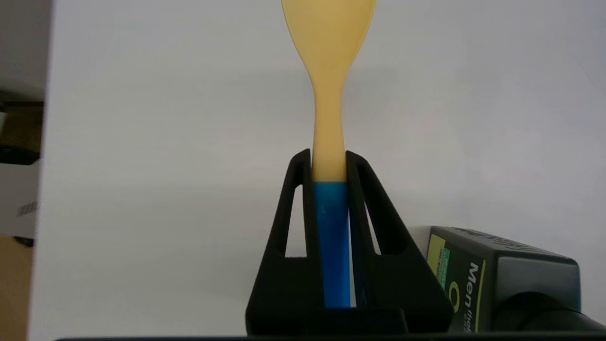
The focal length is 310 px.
Input: For this image, determine the depth of the spot at pixel <539, 256>. Reply in plain English.
Output: Roughly 13.3 cm.
Input: What's the distance from my viewpoint to the spot at pixel <43, 175>? Reply in plain English.
Output: Roughly 27.2 cm.
Input: Straight-line distance, the spot at pixel <342, 56> to the spot at pixel <539, 256>? Reply in plain English.
Output: Close to 12.2 cm.
Input: Looking at this photo, what's the depth of the spot at pixel <342, 56>? Reply in plain English.
Output: Estimated at 12.0 cm.
